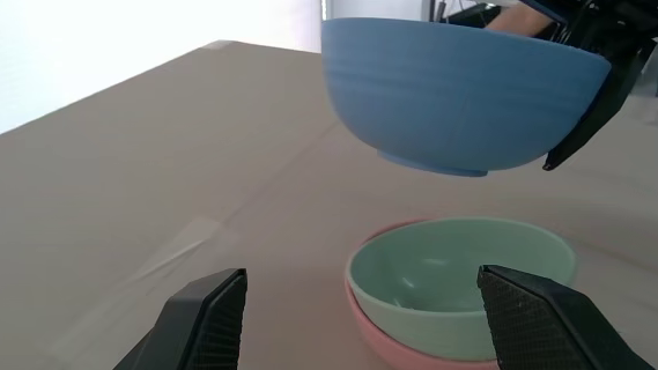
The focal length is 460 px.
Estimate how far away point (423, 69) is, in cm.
19.4
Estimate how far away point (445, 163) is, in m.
0.228
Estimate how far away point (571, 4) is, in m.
0.249
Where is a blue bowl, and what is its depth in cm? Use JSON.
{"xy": [449, 98], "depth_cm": 19.7}
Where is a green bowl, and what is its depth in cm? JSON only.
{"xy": [412, 275], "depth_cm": 31.7}
